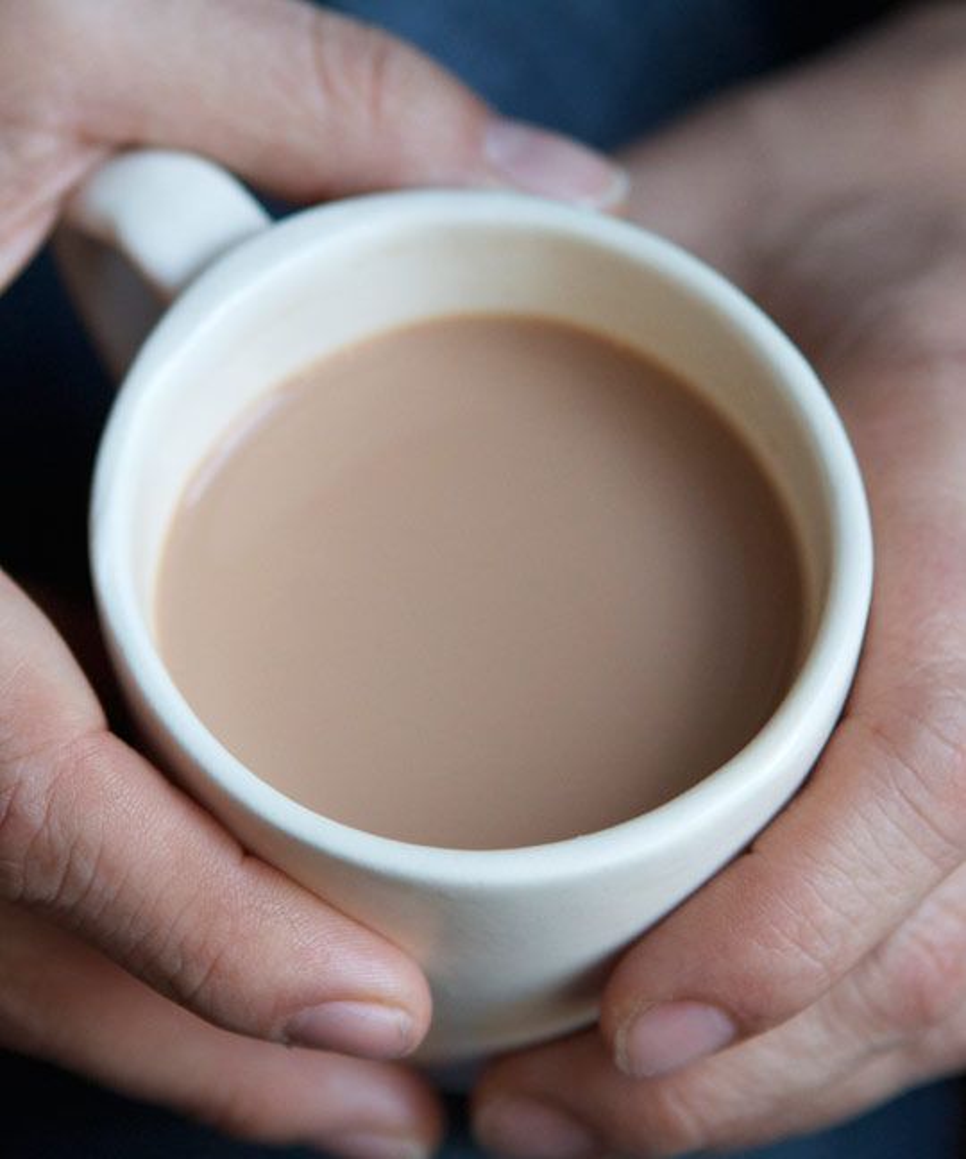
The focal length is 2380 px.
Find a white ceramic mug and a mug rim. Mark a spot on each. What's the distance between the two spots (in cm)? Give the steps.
White ceramic mug: pixel (380, 281), depth ≈ 29.0 cm
Mug rim: pixel (567, 850), depth ≈ 24.0 cm
Difference in the image plane ≈ 6.7 cm
Depth difference = 29.0 - 24.0 = 5.0 cm
Distance = sqrt(difference in the image plane^2 + depth difference^2) = sqrt(6.7^2 + 5.0^2) = 8.4 cm
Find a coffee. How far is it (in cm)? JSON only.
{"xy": [483, 583], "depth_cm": 27.7}
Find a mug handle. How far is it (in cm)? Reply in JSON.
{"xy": [147, 240], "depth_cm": 27.9}
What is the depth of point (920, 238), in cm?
33.0
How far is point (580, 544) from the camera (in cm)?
28.0
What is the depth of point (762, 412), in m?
0.277
